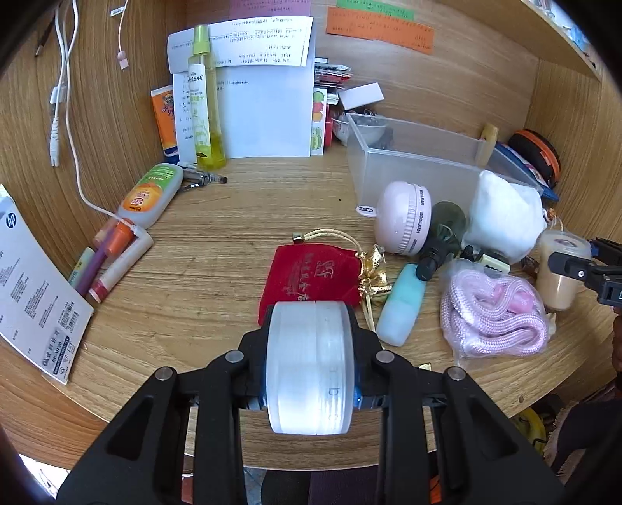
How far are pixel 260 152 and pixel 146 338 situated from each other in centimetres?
30.4

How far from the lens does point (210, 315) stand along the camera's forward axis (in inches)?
6.17

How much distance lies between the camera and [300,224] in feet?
0.766

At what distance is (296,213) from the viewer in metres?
0.246

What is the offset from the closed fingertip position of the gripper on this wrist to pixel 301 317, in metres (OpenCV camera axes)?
(-0.004, -0.009, -0.040)

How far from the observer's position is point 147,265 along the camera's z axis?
184 mm

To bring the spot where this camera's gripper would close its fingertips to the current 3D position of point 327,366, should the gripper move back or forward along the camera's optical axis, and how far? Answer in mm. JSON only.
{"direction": "back", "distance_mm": 59}

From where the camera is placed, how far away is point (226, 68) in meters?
0.247

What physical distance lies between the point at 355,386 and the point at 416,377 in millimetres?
20

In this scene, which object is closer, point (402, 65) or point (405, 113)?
point (402, 65)

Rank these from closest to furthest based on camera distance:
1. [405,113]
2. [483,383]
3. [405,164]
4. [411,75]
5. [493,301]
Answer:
[483,383], [493,301], [405,164], [411,75], [405,113]

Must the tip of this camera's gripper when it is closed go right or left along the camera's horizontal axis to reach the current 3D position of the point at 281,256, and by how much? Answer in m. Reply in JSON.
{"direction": "left", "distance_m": 0.024}

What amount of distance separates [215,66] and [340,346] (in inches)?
13.54

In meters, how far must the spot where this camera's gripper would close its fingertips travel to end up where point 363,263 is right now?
0.058

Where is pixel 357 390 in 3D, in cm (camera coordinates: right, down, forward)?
(1.5, 4.5, 6.6)

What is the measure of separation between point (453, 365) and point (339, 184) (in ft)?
0.786

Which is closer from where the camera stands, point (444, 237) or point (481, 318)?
point (481, 318)

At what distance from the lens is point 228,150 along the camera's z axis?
336 mm

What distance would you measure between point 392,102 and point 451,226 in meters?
0.345

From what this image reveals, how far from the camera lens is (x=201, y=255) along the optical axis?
19.7cm

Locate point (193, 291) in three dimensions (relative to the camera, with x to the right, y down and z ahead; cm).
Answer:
(-9.3, 3.2, 16.9)

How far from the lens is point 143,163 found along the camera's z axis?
0.257m

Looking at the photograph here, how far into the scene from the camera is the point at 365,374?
72 mm

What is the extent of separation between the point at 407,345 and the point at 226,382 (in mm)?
127

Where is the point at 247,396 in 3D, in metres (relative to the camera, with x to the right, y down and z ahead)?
(-0.021, 0.047, 0.065)

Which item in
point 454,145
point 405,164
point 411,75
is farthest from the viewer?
point 411,75

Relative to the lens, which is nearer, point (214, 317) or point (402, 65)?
point (214, 317)
